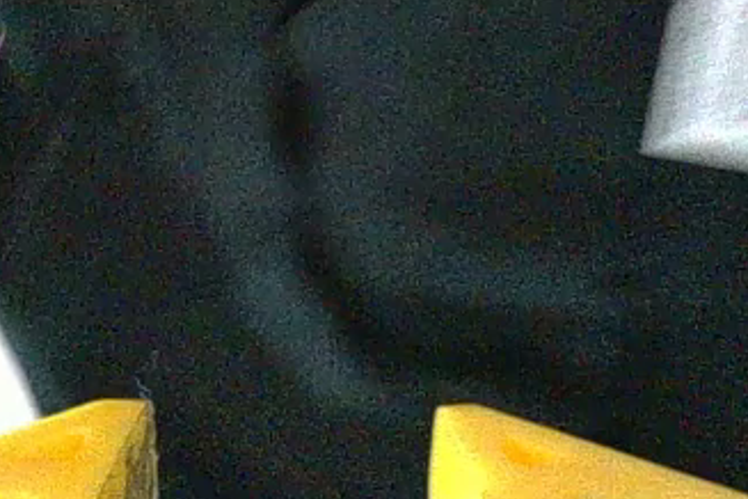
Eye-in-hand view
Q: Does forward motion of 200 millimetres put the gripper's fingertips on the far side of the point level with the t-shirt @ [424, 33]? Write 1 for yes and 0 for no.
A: 1
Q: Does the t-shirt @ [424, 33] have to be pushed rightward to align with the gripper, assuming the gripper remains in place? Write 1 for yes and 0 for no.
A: 0
